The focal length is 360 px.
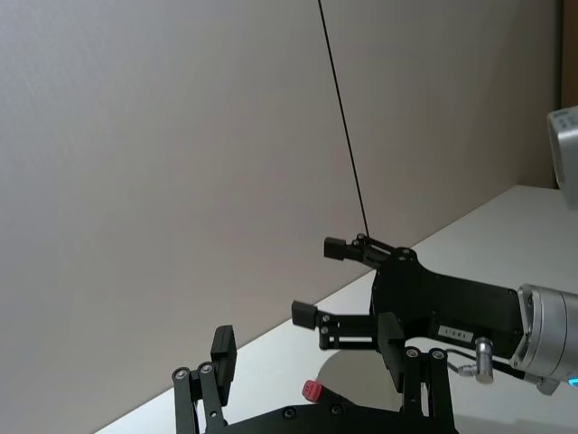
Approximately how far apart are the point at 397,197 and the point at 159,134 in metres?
0.451

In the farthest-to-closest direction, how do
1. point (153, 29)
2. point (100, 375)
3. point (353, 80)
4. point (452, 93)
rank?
point (452, 93) → point (353, 80) → point (100, 375) → point (153, 29)

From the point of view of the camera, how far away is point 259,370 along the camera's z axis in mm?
493

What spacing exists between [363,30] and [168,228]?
426 millimetres

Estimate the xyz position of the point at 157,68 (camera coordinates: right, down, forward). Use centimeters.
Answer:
(-15.9, -18.3, 43.1)

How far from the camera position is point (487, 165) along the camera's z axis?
0.796 m

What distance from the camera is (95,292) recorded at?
0.459m

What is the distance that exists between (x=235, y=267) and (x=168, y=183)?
0.543 ft

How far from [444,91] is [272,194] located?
0.404 meters

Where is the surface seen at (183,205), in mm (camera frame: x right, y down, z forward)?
(-144, -18, 490)

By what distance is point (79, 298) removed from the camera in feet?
1.479

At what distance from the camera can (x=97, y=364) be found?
48.3 cm

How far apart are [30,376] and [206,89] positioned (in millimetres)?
428

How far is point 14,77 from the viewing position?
1.197 feet

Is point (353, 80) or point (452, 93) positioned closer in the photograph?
point (353, 80)

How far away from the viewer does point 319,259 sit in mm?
631

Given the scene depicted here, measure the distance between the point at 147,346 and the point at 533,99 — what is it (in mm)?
952

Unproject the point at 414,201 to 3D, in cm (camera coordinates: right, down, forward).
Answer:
(25.3, -3.5, 71.3)

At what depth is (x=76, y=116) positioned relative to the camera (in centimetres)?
40.1

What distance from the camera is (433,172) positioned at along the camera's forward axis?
72.1 centimetres

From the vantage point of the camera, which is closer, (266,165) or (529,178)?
(266,165)

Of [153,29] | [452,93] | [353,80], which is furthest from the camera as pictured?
[452,93]

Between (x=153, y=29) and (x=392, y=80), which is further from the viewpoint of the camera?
(x=392, y=80)
